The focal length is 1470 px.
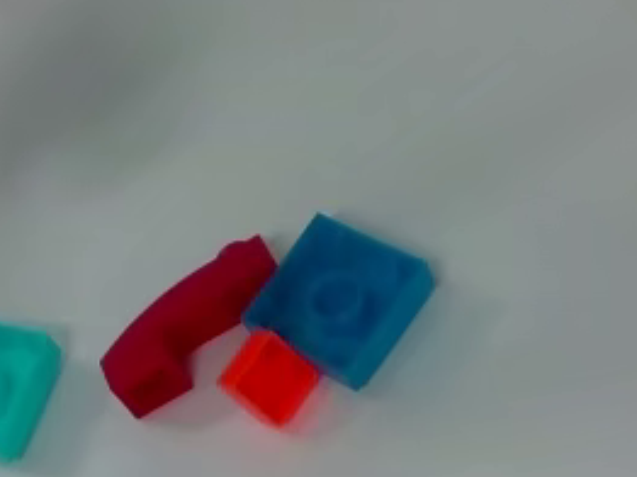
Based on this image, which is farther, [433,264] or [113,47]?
[113,47]

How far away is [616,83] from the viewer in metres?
0.35

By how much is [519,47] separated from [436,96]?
0.02 meters

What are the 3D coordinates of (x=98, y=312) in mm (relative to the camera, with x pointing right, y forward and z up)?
(-55, 367, -19)

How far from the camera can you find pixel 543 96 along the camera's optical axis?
358 mm

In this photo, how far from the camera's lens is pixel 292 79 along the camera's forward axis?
15.20 inches

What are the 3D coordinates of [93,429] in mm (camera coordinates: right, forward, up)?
(-54, 349, -46)

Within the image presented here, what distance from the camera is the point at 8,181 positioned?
40.0 centimetres

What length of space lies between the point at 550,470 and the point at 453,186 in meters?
0.08

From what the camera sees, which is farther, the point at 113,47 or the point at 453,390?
the point at 113,47

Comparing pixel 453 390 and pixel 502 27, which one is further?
pixel 502 27

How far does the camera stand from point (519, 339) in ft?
1.07

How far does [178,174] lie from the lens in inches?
15.04

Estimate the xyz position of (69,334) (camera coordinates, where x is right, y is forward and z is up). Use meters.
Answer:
(-0.063, 0.366, -0.024)

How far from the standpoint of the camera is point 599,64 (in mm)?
358

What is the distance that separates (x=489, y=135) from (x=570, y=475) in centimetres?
9.0

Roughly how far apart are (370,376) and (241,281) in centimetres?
3.8

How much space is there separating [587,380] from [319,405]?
5.9 cm

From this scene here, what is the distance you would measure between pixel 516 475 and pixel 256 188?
0.10 m

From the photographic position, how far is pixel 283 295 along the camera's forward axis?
33.9 cm

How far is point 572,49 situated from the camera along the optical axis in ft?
1.19
